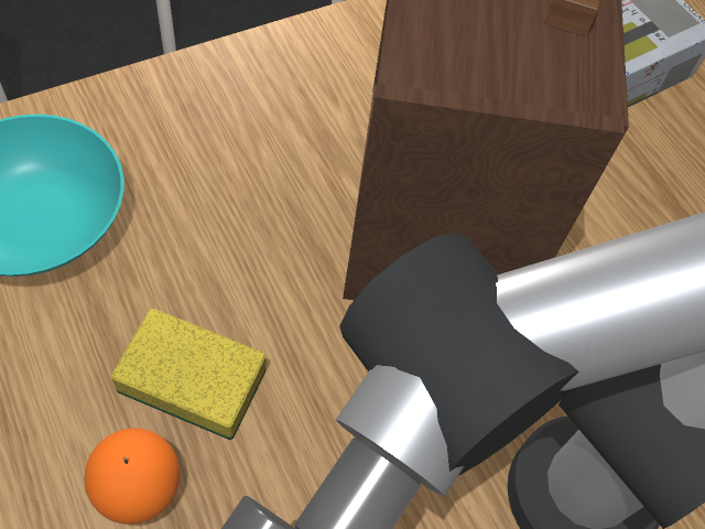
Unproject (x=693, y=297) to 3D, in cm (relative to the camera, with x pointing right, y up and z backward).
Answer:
(17.2, -1.6, -43.5)

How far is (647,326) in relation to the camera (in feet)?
1.438

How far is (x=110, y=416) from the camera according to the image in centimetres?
73.3

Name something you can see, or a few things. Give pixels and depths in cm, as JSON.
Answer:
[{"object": "sponge", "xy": [190, 373], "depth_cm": 72.2}, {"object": "bowl", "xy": [23, 195], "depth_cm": 83.4}]

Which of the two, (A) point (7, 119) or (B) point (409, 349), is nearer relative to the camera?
(B) point (409, 349)

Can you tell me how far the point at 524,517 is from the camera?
2.271 ft

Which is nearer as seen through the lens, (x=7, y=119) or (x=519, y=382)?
(x=519, y=382)

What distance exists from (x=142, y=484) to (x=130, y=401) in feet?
0.376

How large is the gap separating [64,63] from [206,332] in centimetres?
129.7

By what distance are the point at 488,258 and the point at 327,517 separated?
0.334 metres

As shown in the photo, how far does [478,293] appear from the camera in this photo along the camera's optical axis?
45.2cm

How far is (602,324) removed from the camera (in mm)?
440

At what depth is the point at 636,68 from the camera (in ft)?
2.948

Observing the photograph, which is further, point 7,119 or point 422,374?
point 7,119

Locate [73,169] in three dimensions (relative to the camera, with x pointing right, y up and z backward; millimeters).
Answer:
(-280, 96, -845)

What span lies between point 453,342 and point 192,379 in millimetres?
342

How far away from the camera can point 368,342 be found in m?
0.467

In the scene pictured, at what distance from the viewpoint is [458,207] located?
661 millimetres
